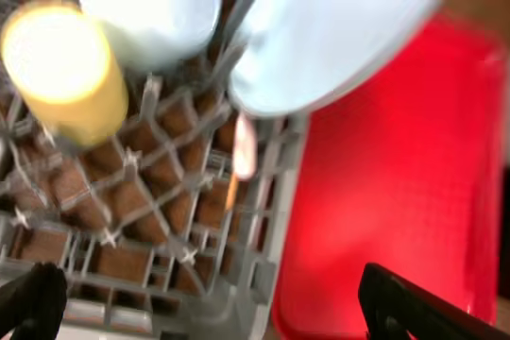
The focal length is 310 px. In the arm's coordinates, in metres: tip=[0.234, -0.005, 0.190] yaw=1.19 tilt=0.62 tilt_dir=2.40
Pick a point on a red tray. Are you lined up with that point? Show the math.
Red tray: pixel (396, 208)
Going straight down, the gripper lands at: (159, 231)
Offset right in the image: about 0.276 m
Offset up in the image: about 0.023 m
Image right, in the arm's axes = (cos(yaw), sin(yaw)) = (cos(1.19), sin(1.19)) = (0.372, 0.928)
Image up, in the arm's axes = (-sin(yaw), cos(yaw)) = (-0.928, 0.372)
Move = offset right * image right + offset up * image up = 0.276 * (0.372, 0.928) + 0.023 * (-0.928, 0.372) = (0.081, 0.265) m
Goal = tip + move = (0.234, -0.005) + (0.081, 0.265) = (0.315, 0.260) m
Length of the move = sqrt(0.081^2 + 0.265^2) = 0.277 m
Lined up (within 0.02 m)? 0.277 >= 0.02, so no
